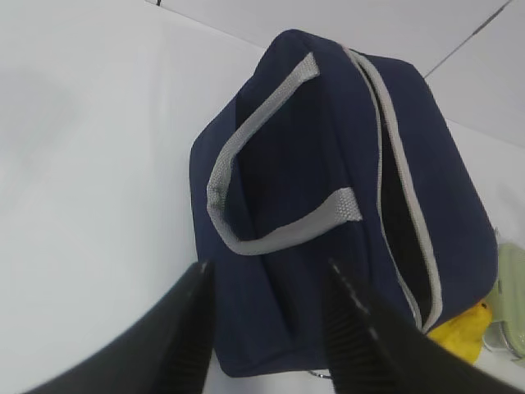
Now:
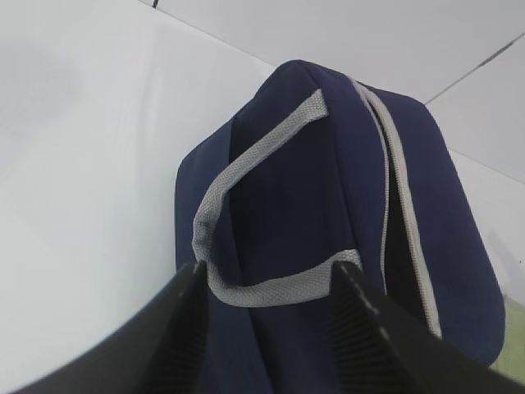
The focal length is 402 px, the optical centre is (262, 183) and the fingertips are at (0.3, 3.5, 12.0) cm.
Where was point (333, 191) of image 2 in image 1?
[328, 141]
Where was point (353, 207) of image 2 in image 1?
[347, 153]
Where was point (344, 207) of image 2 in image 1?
[339, 153]
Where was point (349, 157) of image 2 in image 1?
[341, 110]
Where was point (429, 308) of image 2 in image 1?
[423, 240]
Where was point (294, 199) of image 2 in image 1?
[295, 153]
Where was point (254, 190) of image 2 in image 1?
[260, 153]
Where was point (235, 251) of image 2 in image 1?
[246, 209]
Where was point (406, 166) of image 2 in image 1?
[396, 117]
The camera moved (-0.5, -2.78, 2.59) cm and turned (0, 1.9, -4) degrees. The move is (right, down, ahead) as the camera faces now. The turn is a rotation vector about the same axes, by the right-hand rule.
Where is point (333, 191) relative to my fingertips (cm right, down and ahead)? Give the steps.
In image 1: (328, 141)
Lens distortion: small
With the camera's turn undone = (328, 141) rotated by (0, -1.9, 4) degrees = (317, 145)
Shift in y = 145 − 191 = -46 px
Pixels from centre = 145 − 183 = -38 px
Depth = (focal length × move down − pixels from centre × move ahead) / shift = (402 × (-2.78) − (-38) × 2.59) / (-46) = (-1117.56 − (-98.42)) / (-46) = -1019.14 / (-46) = 22.2 cm
Right of the camera = (x − centre x) × depth / focal length = (333 − 262) × 22.2 / 402 = 3.9 cm
Down from the camera = (y − centre y) × depth / focal length = (191 − 183) × 22.2 / 402 = 0.4 cm
From the fingertips = (right, down, depth) − fingertips = (3.9, 0.4, 22.2) − (0.3, 3.5, 12.0) = (3.6, -3.1, 10.2) cm
Would the fingertips close on that exact spot? no
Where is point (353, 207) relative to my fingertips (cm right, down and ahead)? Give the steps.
In image 1: (347, 153)
Lens distortion: small
With the camera's turn undone = (347, 153) rotated by (0, -1.9, 4) degrees = (335, 159)
Shift in y = 159 − 207 = -48 px
Pixels from centre = 159 − 183 = -24 px
Depth = (focal length × move down − pixels from centre × move ahead) / shift = (402 × (-2.78) − (-24) × 2.59) / (-48) = (-1117.56 − (-62.16)) / (-48) = -1055.4 / (-48) = 22.0 cm
Right of the camera = (x − centre x) × depth / focal length = (353 − 262) × 22.0 / 402 = 5.0 cm
Down from the camera = (y − centre y) × depth / focal length = (207 − 183) × 22.0 / 402 = 1.3 cm
From the fingertips = (right, down, depth) − fingertips = (5.0, 1.3, 22.0) − (0.3, 3.5, 12.0) = (4.7, -2.2, 10.0) cm
Would the fingertips close on that exact spot? no
